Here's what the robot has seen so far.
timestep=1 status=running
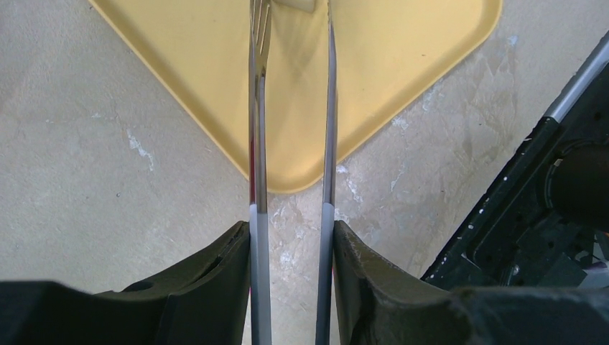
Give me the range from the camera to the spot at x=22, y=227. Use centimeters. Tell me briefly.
I'd say 19.9cm.

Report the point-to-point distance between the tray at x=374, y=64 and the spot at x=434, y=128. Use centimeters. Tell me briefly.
Estimated: 6.7cm.

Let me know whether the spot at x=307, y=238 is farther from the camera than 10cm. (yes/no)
yes

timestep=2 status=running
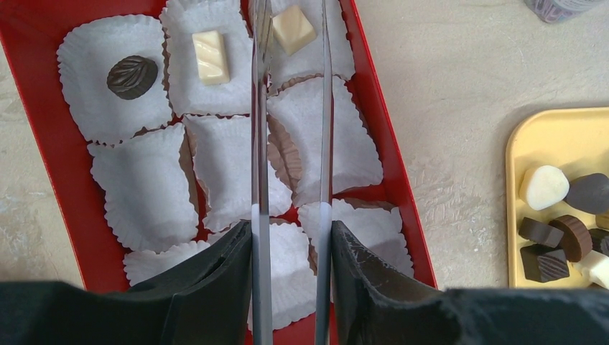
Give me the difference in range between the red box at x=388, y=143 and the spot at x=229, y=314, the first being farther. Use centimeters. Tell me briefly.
It's 9.8cm farther away.

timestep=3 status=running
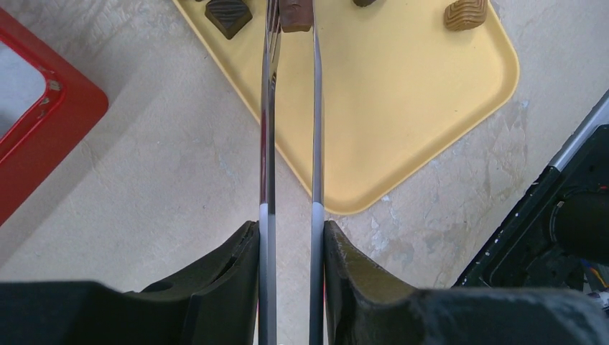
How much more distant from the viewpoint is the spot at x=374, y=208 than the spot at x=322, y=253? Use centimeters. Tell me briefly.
About 14.7cm further away.

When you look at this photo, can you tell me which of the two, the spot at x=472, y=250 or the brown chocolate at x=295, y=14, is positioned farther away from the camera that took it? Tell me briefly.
The spot at x=472, y=250 is the more distant one.

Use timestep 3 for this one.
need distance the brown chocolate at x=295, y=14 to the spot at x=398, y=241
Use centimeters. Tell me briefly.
My estimate is 20.5cm.

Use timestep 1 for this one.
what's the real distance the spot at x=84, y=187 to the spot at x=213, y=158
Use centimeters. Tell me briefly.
About 8.6cm.

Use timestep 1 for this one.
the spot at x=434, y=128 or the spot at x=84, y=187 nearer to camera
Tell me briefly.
The spot at x=84, y=187 is in front.

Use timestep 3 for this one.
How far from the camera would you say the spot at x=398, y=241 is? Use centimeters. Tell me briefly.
It's about 28.1cm away.

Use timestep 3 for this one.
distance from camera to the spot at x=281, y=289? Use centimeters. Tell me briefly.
26.5cm or so.

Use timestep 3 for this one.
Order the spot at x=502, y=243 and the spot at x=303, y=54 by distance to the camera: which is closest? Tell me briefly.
The spot at x=303, y=54 is the nearer one.

